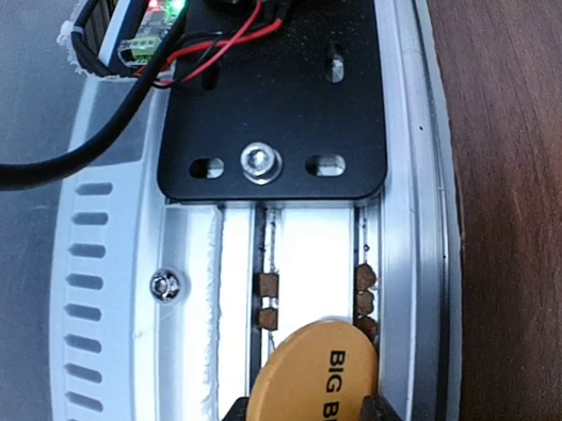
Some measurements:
### The point at (131, 191): more than 8 cm from the lens or not?
1) No
2) Yes
2

### The point at (110, 308) — depth?
1) 17.7 cm
2) 11.0 cm
3) 28.6 cm
2

### depth from camera for the point at (413, 97)
1) 7.1 cm
2) 3.0 cm
3) 4.7 cm
4) 10.9 cm
4

### What's the depth to the point at (174, 187)?
1) 6.2 cm
2) 10.8 cm
2

### I want to know how far the point at (522, 87) is from the camera.
1) 6.6 cm
2) 10.4 cm
3) 4.2 cm
2

